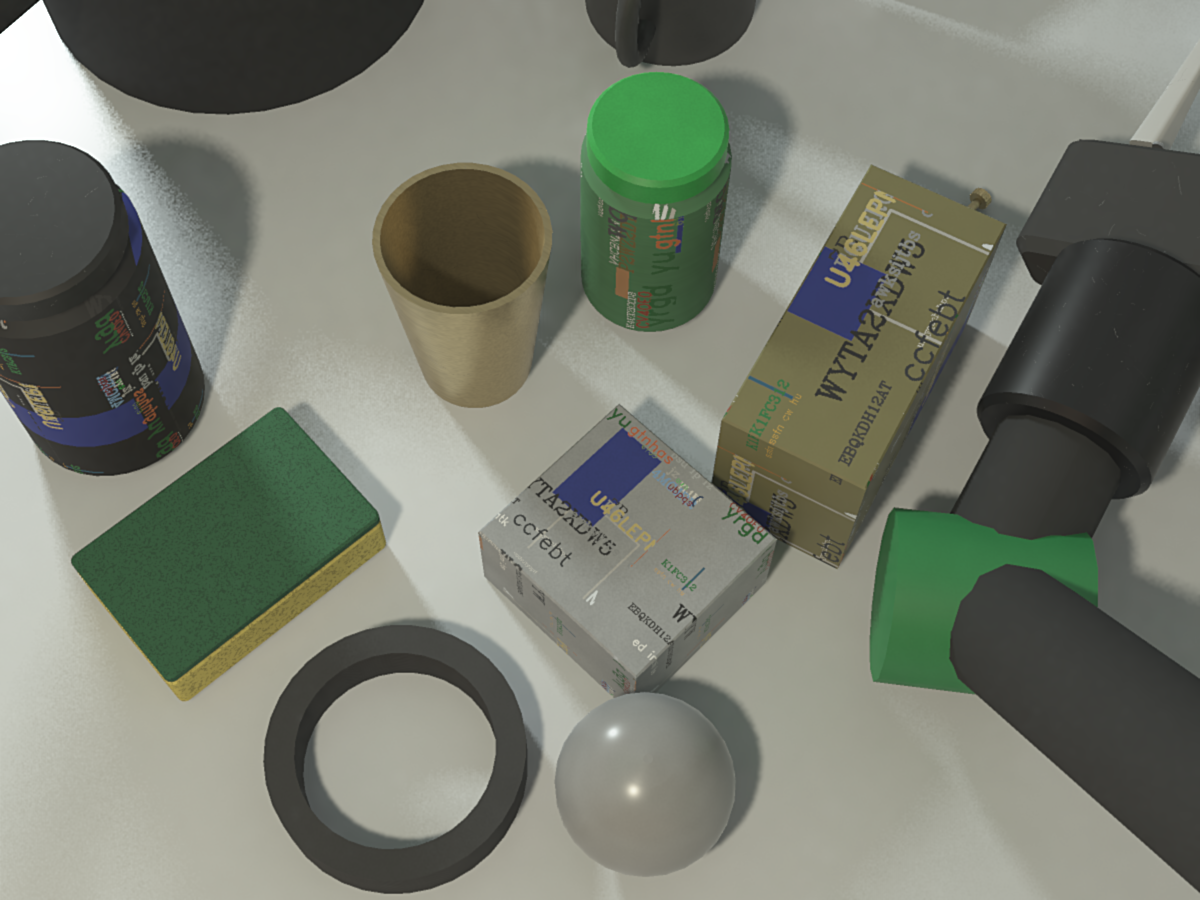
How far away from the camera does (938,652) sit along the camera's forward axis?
60.5 cm

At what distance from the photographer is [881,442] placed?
634mm

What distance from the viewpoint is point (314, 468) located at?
2.231 ft

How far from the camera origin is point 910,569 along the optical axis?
603mm

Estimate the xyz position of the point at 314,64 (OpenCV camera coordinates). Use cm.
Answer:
(-13.2, -17.8, 78.0)

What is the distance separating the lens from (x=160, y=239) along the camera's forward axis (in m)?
0.764

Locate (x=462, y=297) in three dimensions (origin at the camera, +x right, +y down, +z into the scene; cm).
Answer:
(-6.0, -6.6, 73.4)

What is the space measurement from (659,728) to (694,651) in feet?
0.260

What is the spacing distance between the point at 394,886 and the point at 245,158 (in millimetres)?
349

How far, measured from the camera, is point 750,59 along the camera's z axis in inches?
32.00

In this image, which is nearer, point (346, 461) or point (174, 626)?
point (174, 626)

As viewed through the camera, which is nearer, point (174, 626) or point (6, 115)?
point (174, 626)

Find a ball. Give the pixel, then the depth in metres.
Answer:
(645, 784), 0.589 metres

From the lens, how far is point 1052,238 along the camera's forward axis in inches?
26.92

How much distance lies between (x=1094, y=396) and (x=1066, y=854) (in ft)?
0.579

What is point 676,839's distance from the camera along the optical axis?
1.947ft

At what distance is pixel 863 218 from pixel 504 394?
16.9cm

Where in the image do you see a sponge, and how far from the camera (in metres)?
(231, 552), 0.664 metres
